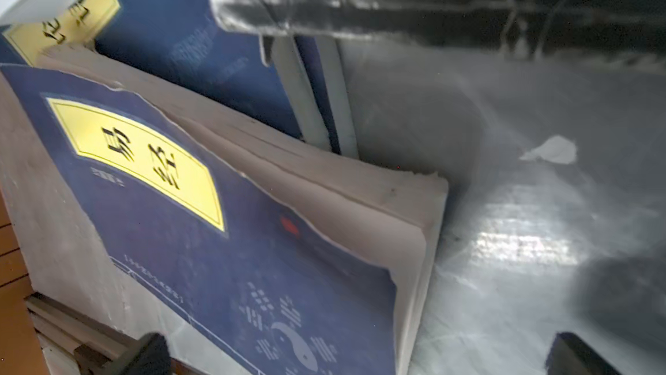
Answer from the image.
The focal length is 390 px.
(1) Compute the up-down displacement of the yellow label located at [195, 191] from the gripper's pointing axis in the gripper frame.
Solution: The up/down offset of the yellow label located at [195, 191] from the tool axis, in the gripper's own frame, is 4 millimetres up.
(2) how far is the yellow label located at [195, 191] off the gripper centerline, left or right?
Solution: The lateral move that lines the hand up with the yellow label located at [195, 191] is 58 millimetres left.
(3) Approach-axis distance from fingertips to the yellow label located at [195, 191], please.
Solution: Ignoring sideways offset, the yellow label located at [195, 191] is ahead of the fingertips along the gripper's axis by 58 millimetres.
